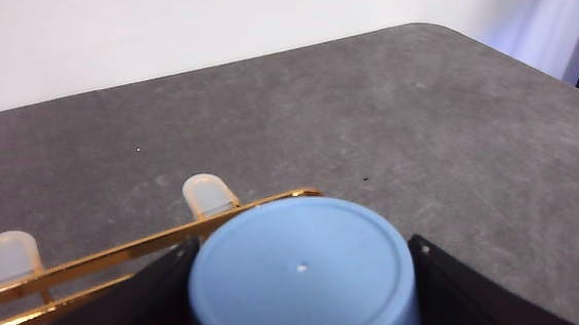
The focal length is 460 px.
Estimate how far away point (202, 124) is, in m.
0.52
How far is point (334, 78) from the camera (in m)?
0.62
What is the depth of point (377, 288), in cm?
10.4
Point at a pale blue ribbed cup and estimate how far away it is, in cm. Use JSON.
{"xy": [303, 295], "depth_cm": 10.2}
